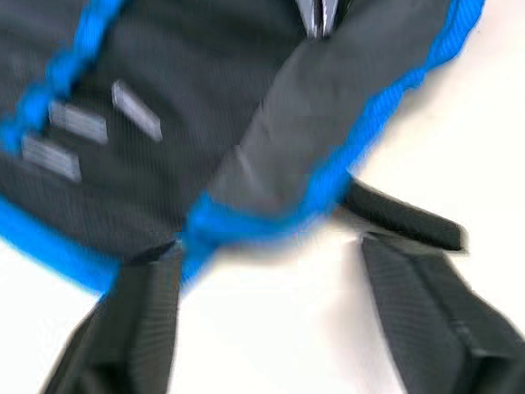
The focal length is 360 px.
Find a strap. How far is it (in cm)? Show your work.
Pixel: (403, 212)
Edges: (345, 193), (463, 245)
Size in the image = sqrt((463 - 345)**2 + (245 - 193)**2) = 129 px
Physical size ~ 3.4 cm
Distance from the camera = focal length * physical size / size in the image = 360 * 3.4 / 129 = 9.5 cm
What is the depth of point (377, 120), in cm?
11.1
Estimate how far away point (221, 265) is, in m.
0.110
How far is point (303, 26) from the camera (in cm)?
12.6
